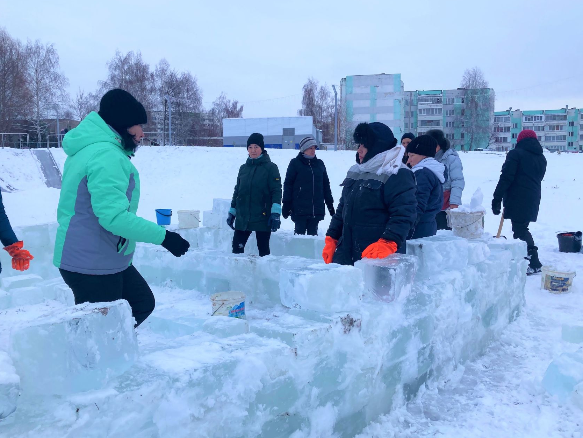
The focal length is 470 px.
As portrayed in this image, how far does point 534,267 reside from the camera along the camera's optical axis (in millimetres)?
5730

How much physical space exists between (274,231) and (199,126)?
1323 inches

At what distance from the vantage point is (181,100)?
1423 inches

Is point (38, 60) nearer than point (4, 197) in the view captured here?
No

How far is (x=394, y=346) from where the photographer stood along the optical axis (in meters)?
2.58

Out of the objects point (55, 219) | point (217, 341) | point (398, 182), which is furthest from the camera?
point (55, 219)

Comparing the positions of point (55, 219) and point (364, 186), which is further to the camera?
point (55, 219)

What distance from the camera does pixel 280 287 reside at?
2487mm

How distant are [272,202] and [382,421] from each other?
247 cm

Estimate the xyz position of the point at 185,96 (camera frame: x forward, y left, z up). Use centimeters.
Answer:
(3640, 825, 951)

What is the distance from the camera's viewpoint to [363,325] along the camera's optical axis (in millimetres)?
2358

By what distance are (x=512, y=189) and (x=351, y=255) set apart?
3412 millimetres

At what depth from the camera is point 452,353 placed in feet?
10.4

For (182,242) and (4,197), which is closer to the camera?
(182,242)

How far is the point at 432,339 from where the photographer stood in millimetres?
2922

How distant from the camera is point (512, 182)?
18.4ft

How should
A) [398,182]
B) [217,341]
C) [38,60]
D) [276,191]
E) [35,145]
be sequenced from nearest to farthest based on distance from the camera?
[217,341] → [398,182] → [276,191] → [35,145] → [38,60]

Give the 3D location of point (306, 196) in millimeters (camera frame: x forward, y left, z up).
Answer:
(5026, -162, 239)

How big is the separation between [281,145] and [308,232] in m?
23.6

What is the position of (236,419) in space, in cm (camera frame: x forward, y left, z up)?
(176, 21, -76)

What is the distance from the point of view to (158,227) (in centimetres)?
209

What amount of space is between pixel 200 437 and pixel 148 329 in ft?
8.09

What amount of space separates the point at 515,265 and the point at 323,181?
207 cm
